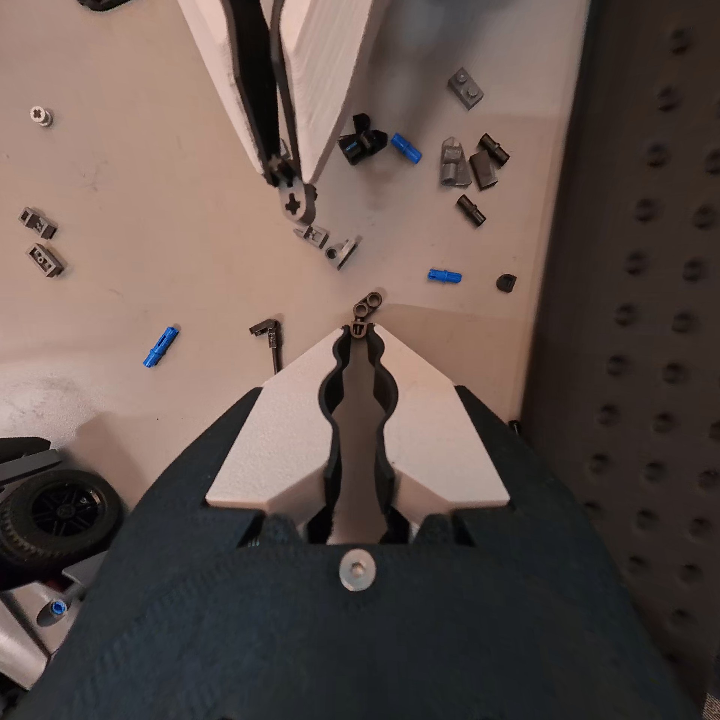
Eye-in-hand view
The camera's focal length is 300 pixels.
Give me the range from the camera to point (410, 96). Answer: Estimated at 0.145 metres.
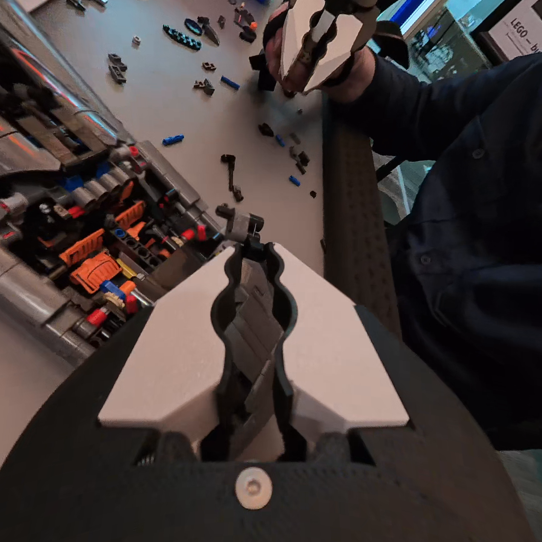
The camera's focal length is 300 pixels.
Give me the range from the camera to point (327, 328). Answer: Estimated at 0.086 metres.
